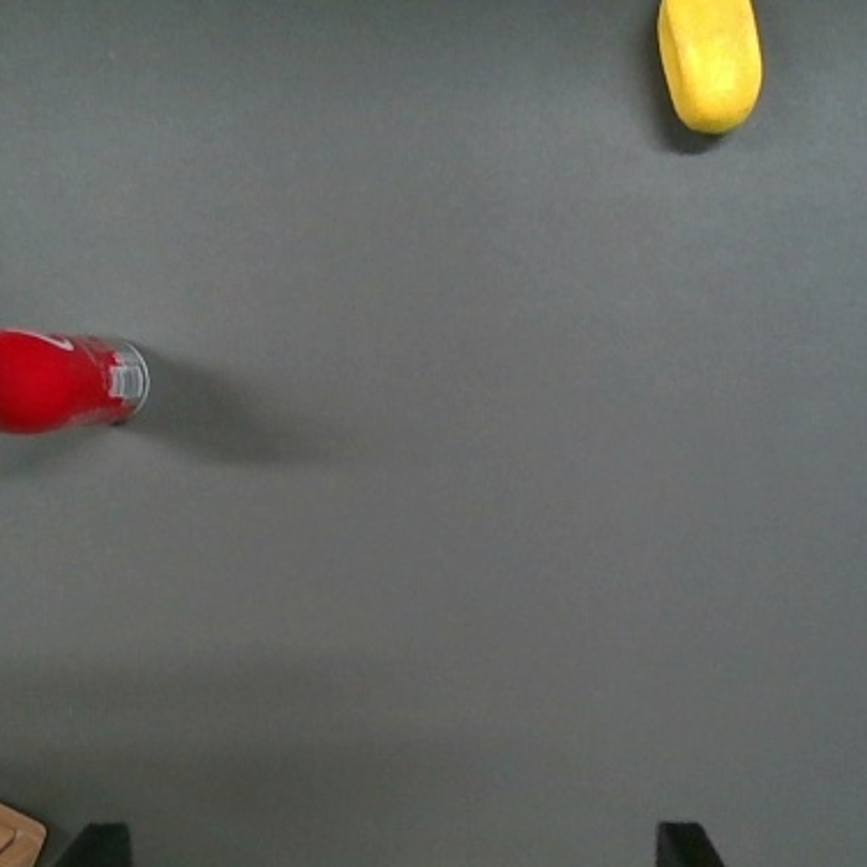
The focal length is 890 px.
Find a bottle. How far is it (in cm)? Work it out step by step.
Position in the image: (21, 381)
Opposite edges: (13, 433), (22, 332)
Apparent span = sqrt((22 - 13)^2 + (433 - 332)^2) = 101 px
Real span ≈ 4.9 cm
Distance from the camera = focal length * real span / apparent span = 890 * 4.9 / 101 = 43.2 cm
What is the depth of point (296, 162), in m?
0.509
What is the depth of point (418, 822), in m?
0.580
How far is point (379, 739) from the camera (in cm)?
57.1
